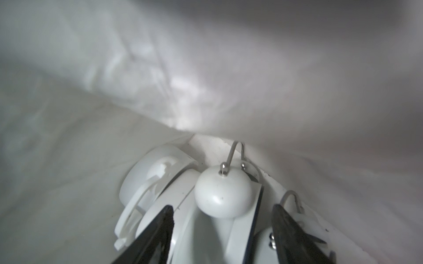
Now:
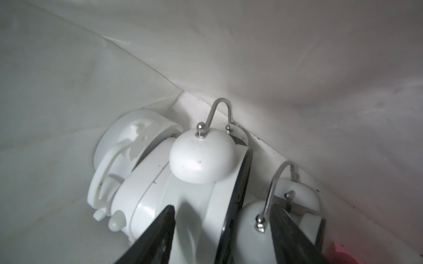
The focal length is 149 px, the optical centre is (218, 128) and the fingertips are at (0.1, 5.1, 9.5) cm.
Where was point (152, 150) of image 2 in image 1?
[172, 183]
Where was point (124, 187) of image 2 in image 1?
[145, 218]
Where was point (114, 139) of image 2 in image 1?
[142, 173]
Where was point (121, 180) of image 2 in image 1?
[143, 212]
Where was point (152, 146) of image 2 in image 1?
[173, 180]
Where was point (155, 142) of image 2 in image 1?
[175, 176]
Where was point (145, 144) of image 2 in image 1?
[168, 179]
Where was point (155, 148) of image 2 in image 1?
[175, 181]
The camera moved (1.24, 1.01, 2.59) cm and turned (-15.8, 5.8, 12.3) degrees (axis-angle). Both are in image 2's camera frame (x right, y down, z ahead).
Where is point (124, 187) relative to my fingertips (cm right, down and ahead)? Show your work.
Match in image 1: (145, 218)
Lens distortion: small
Corrected for the turn = (145, 218) rotated by (15.8, -5.8, -12.3) degrees = (152, 185)
Disparity in x = 152 - 124 = 28 px
Pixels from centre = 152 - 218 = -66 px
Depth = (focal length * move right - pixels from centre * move ahead) / disparity = (149 * 1.24 - (-66) * 2.59) / 28 = (184.76 - (-170.94)) / 28 = 355.7 / 28 = 12.7 cm
Right of the camera ~ -8.1 cm
Down from the camera ~ 4.7 cm
Offset = (right, down, depth) - fingertips = (-8.1, 4.7, 12.7) - (0.1, 5.1, 9.5) = (-8.2, -0.4, 3.2) cm
Between the fingers? no
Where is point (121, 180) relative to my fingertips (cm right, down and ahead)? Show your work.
Match in image 1: (143, 212)
Lens distortion: small, but non-square pixels can throw off triangulation
Depth by eye ~ 13.8 cm
Right of the camera ~ -9.0 cm
Down from the camera ~ 4.5 cm
Offset = (right, down, depth) - fingertips = (-9.0, 4.5, 13.8) - (0.1, 5.1, 9.5) = (-9.1, -0.6, 4.3) cm
Between the fingers? no
